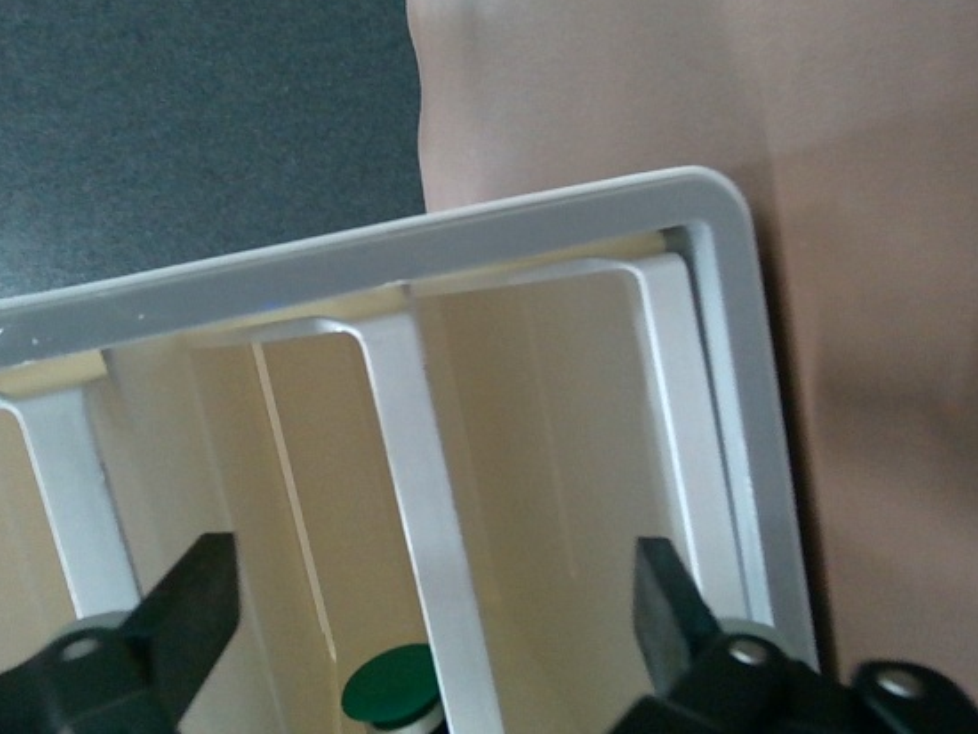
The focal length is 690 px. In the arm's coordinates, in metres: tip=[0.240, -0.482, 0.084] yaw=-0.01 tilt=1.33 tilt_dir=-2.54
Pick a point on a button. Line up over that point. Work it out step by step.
Button: at (395, 697)
Going straight down, the gripper lands at: (662, 509)
Error right in the picture ≈ -0.018 m
Error up in the picture ≈ -0.100 m
Picture right, in the arm's axes = (cos(yaw), sin(yaw)) = (cos(-0.01), sin(-0.01)) = (1.000, -0.010)
Picture up, in the arm's axes = (-sin(yaw), cos(yaw)) = (0.010, 1.000)
Move = error right · picture right + error up · picture up = -0.018 · (1.000, -0.010) + (-0.100) · (0.010, 1.000) = (-0.019, -0.100) m
Goal = tip + move = (0.240, -0.482) + (-0.019, -0.100) = (0.221, -0.582) m
Length of the move = √((-0.019)² + (-0.100)²) = 0.102 m
Lined up before the move (within 0.02 m)? 0.102 ≥ 0.02, so no
